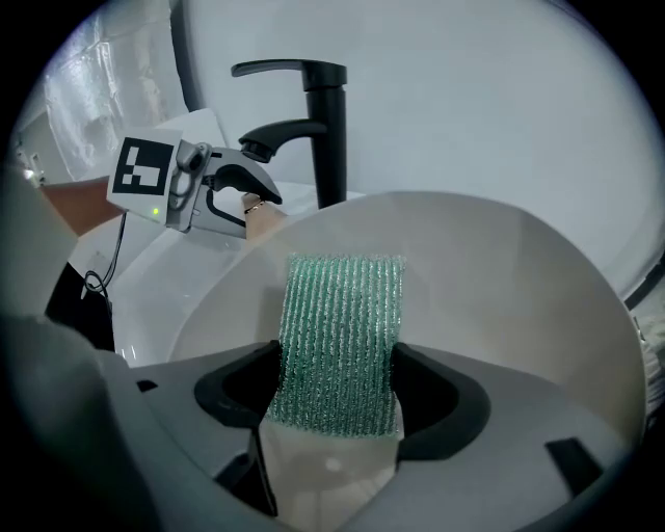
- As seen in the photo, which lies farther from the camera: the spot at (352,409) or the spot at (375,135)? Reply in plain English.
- the spot at (375,135)
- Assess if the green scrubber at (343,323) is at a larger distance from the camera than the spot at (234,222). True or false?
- false
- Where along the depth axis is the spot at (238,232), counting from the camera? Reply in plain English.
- It's roughly 173mm from the lens.
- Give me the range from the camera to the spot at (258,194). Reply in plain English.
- 199mm from the camera.
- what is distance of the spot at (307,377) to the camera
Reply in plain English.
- Depth: 77mm.
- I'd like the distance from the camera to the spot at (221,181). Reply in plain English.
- Depth: 169mm.
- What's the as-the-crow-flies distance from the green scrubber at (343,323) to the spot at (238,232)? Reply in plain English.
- Roughly 168mm in a straight line.
